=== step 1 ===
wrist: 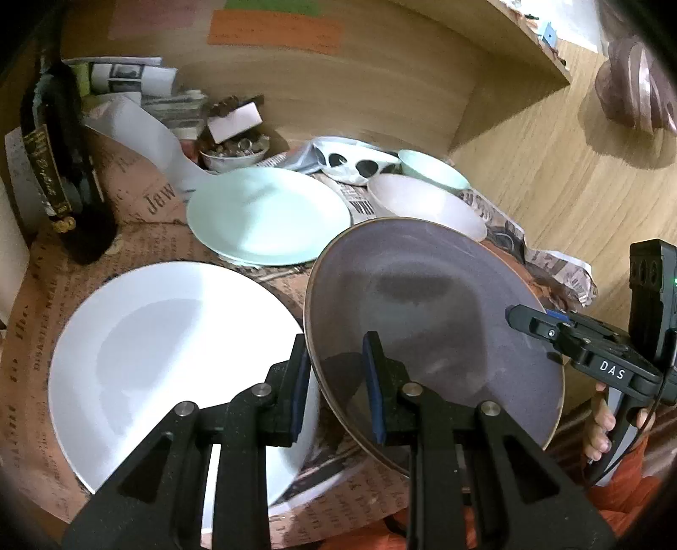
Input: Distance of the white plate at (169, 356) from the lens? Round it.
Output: 15 cm
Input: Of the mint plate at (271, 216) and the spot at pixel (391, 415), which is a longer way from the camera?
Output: the mint plate at (271, 216)
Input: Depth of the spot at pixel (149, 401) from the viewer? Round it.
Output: 12 cm
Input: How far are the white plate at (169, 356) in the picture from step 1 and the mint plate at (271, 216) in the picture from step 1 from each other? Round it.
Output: 19 cm
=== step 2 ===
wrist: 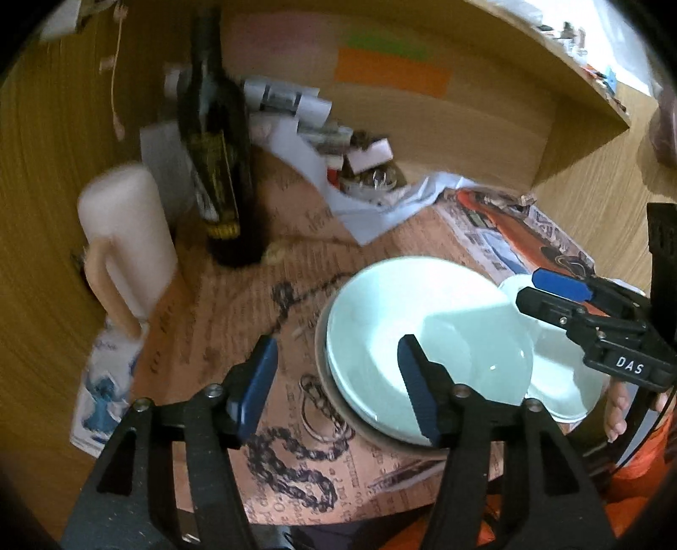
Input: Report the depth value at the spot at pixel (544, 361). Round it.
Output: 20 cm
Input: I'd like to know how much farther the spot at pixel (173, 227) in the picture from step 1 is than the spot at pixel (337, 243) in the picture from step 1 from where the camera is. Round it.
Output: 8 cm
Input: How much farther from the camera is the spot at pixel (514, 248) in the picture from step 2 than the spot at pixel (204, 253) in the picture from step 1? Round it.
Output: 16 cm
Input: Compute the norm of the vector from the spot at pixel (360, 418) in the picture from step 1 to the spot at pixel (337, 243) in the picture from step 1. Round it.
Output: 10 cm
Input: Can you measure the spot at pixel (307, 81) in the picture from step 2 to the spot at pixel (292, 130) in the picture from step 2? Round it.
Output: 15 cm
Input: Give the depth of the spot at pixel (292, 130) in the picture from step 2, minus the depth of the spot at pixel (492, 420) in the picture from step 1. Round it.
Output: 22 cm
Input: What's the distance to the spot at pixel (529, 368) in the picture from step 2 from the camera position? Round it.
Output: 13 cm
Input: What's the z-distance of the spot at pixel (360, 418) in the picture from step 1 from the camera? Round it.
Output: 10 cm
